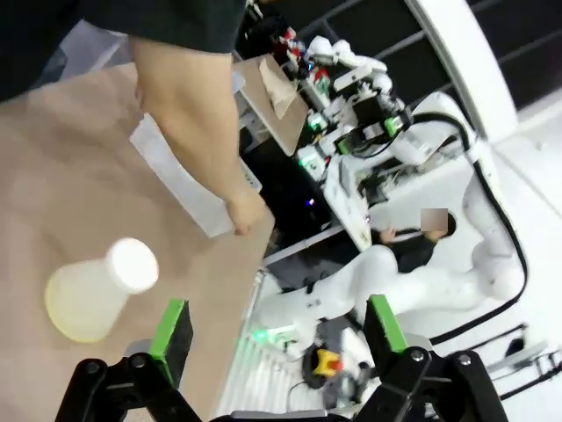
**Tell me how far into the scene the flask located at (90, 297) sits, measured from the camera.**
0.29 m.

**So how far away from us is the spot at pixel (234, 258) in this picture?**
0.70 m.

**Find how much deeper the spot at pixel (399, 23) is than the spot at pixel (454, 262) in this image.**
0.83 m.

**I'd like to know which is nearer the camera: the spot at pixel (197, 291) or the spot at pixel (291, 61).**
The spot at pixel (197, 291).

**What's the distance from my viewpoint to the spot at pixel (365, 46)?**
4.08 m.

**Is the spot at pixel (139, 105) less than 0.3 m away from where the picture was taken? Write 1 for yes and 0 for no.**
0

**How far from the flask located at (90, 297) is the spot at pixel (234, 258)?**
0.42 m.

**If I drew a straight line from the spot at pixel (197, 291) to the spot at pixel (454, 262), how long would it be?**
3.09 m.

